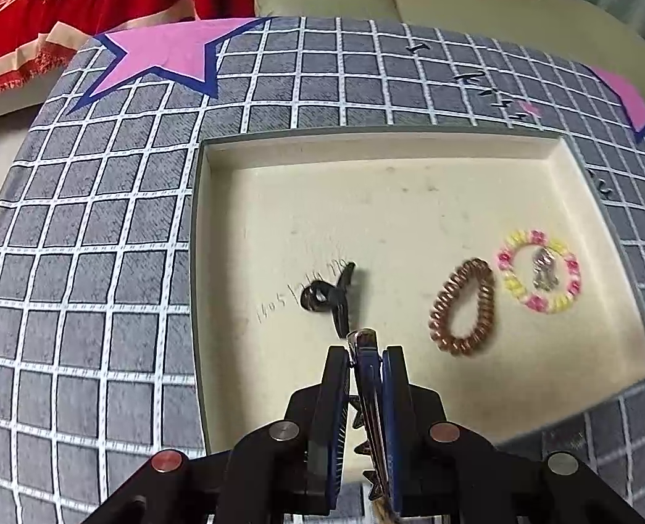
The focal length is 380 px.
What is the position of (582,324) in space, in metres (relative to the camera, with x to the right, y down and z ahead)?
(0.188, 0.047, 0.228)

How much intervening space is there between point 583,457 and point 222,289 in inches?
10.39

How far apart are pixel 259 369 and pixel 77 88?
1.113 ft

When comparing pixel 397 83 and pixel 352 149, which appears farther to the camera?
pixel 397 83

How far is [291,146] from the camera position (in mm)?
253

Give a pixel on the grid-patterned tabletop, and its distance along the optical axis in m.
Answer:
[115, 270], 0.230 m

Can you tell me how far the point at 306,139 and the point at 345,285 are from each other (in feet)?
0.340

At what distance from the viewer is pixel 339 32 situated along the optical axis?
35.6 centimetres

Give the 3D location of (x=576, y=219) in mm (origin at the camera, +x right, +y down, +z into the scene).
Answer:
(208, -36, 263)

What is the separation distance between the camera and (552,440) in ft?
0.638

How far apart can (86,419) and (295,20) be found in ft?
1.369

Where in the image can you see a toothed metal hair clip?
(367, 394)

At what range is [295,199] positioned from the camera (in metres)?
0.256

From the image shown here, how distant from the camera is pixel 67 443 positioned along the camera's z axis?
18.0cm

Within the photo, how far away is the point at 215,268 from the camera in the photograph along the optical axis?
0.751 feet

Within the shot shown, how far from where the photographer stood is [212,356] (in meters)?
0.203

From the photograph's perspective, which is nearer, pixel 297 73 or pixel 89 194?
pixel 89 194

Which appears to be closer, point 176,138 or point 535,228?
point 535,228

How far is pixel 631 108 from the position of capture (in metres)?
0.363

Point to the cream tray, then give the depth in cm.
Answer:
[263, 184], 26.1 cm
